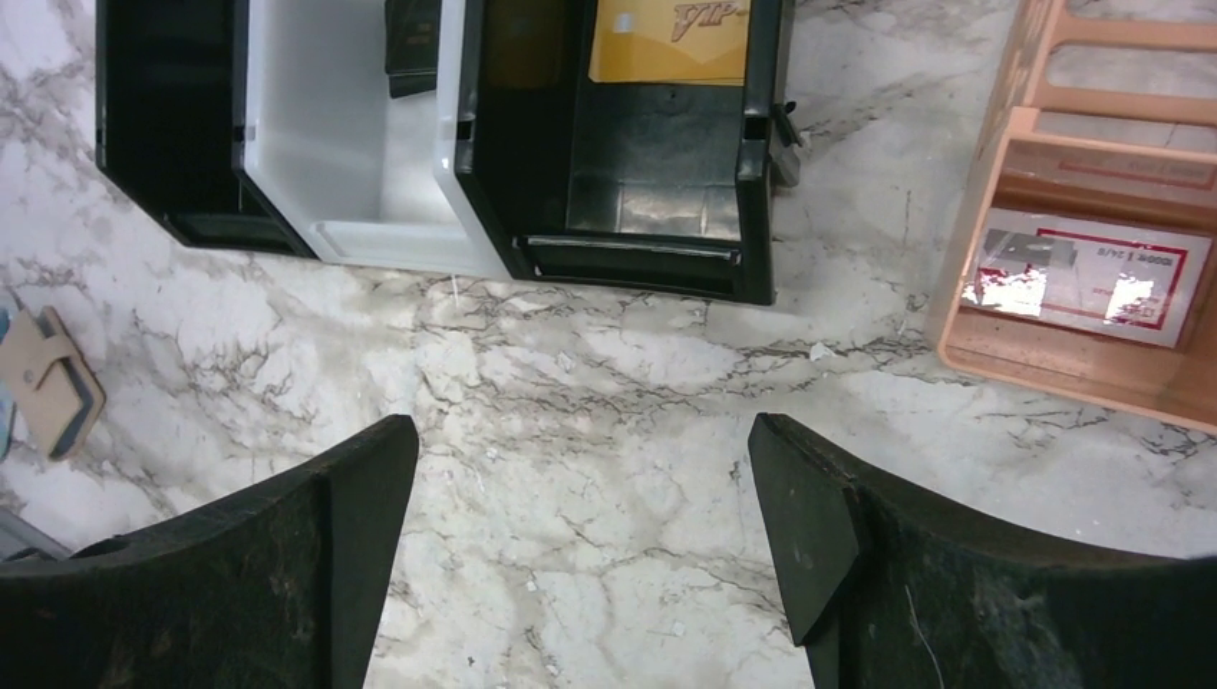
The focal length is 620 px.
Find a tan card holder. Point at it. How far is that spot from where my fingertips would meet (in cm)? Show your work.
Where the fingertips would meet: at (584, 425), depth: about 14.9 cm
Tan card holder: at (48, 379), depth: about 48.0 cm
Ahead = object depth - fingertip depth = 48.0 - 14.9 = 33.1 cm
Right of the fingertips: about -43.5 cm
Down from the fingertips: about 0.6 cm
Total distance = sqrt(ahead^2 + right^2 + down^2) = sqrt(33.1^2 + (-43.5)^2 + 0.6^2) = 54.7 cm
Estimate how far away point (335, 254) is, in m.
0.329
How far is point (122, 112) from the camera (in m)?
0.336
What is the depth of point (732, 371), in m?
0.282
